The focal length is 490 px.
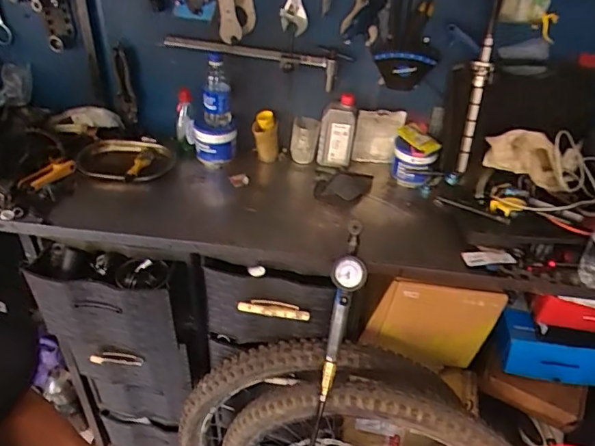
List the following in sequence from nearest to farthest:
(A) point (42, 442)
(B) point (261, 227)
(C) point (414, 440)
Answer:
(A) point (42, 442) → (B) point (261, 227) → (C) point (414, 440)

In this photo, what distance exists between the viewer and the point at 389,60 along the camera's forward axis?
40.21 inches

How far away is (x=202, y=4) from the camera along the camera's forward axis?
1.03 metres

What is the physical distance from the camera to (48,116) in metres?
1.18

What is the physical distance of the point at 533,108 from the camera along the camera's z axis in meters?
1.06

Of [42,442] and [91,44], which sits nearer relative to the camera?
[42,442]

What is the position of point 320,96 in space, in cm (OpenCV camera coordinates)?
(5.2, -29.0, 111.1)

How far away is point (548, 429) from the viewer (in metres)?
1.12

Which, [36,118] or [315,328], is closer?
[315,328]

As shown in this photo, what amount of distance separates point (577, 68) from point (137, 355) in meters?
1.13

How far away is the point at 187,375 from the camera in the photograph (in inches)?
44.23

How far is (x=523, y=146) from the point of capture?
0.98 m

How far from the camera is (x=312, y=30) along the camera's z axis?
1.03 m

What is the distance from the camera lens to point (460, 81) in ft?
3.32

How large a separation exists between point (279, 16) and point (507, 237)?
2.121ft

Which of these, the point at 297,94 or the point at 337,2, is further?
the point at 297,94

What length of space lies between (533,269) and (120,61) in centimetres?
99.1

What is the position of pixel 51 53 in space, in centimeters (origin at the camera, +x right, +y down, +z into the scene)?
(-57.1, -39.4, 112.8)

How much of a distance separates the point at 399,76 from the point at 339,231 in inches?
14.37

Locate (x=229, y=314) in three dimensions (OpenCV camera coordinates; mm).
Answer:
(-140, 187, 997)

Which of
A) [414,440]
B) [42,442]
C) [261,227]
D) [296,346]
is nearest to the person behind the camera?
[42,442]

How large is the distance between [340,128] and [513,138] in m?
0.37

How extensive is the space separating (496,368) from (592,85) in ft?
2.19
